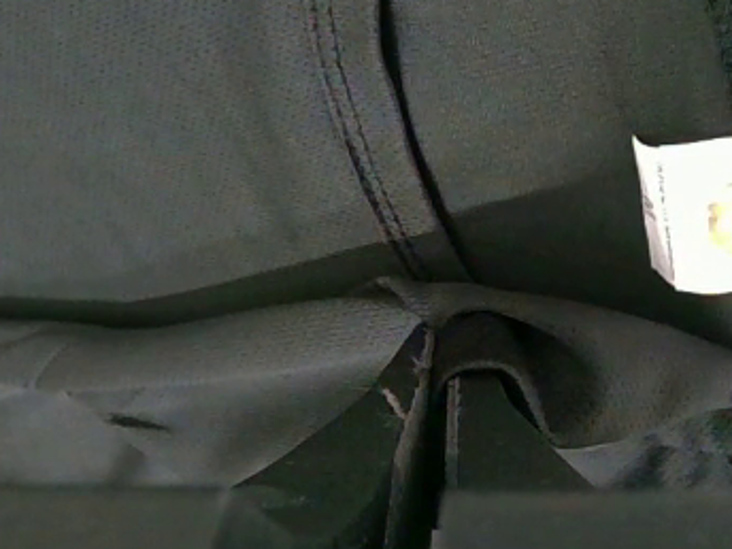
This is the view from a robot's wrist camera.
the point at x=301, y=45 camera distance (centimetres):
14.8
the point at x=347, y=162 camera depth (centimetres):
16.0
depth reading for the point at x=426, y=141 (centimetres):
15.4
the point at x=703, y=152 z-depth (centimetres):
13.6
the point at x=699, y=11 or the point at x=294, y=126 farther away:
point at x=294, y=126
the point at x=56, y=47 depth value (centimetres):
16.6
